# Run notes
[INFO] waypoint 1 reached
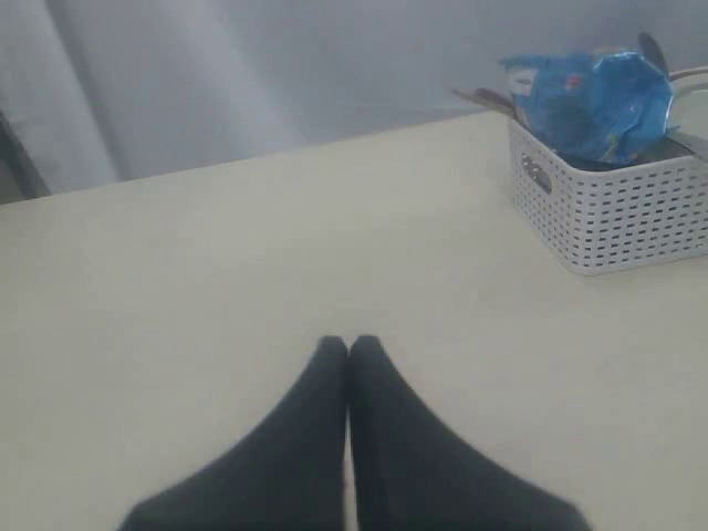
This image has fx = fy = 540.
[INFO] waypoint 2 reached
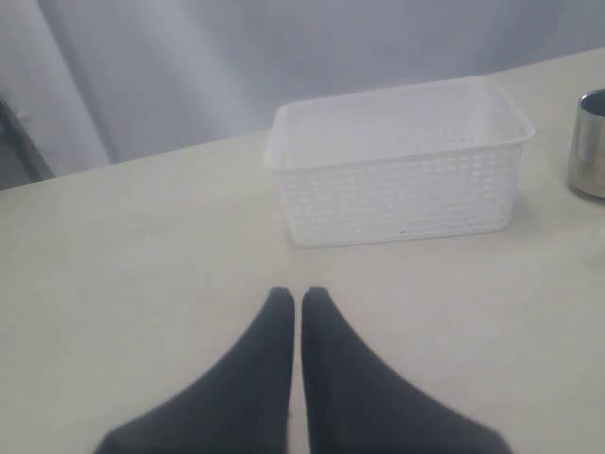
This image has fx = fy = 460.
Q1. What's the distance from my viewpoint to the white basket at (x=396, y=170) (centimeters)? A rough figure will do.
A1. 37

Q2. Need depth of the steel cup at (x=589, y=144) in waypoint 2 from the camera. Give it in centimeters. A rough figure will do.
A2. 39

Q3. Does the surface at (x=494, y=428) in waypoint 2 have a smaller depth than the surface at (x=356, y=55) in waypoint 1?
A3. yep

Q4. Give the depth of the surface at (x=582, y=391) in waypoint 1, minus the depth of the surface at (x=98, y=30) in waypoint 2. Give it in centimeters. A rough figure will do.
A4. -31

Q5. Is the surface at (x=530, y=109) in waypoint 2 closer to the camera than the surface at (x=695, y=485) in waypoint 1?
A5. nope

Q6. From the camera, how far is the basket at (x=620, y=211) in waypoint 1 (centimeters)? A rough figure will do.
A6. 38

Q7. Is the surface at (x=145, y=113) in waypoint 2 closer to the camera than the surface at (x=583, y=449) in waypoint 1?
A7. nope

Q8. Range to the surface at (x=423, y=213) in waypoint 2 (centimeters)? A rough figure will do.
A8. 40

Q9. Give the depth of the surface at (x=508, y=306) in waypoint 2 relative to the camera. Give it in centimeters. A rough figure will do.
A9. 33

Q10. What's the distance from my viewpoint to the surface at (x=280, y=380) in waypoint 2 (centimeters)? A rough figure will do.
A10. 7

